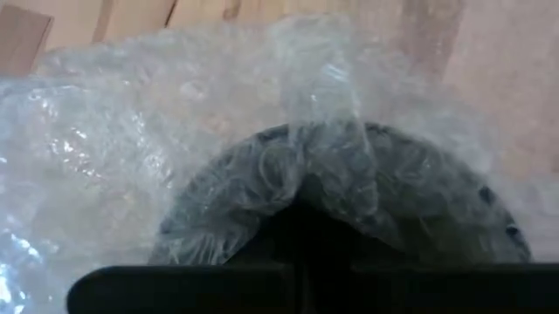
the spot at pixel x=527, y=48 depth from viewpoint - 13.6 centimeters
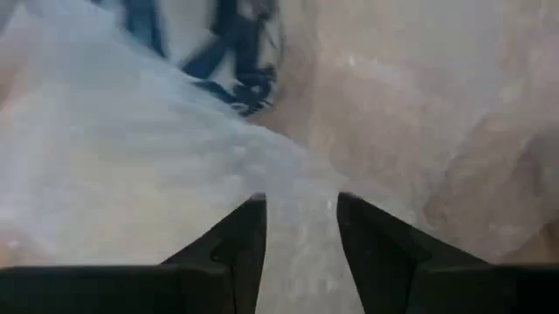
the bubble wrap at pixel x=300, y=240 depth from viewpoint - 15.9 centimeters
